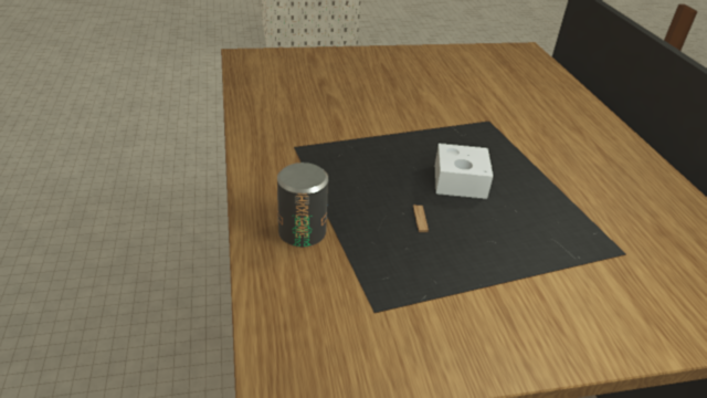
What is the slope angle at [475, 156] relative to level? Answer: 1 deg.
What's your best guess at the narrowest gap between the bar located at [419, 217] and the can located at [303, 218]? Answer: 147 mm.
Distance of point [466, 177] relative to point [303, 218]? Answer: 307 mm.
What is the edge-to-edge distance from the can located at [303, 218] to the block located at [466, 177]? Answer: 216 mm.
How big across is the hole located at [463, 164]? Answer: 33 mm.
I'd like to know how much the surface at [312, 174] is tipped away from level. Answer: 0 deg.
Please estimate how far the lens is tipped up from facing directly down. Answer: 53 deg.
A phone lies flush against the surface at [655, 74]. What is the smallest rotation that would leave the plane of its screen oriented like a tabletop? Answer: 90 deg.
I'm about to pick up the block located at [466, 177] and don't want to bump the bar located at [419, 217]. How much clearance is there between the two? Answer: 50 mm.
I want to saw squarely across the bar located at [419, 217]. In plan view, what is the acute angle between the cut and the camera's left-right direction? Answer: 6 deg.
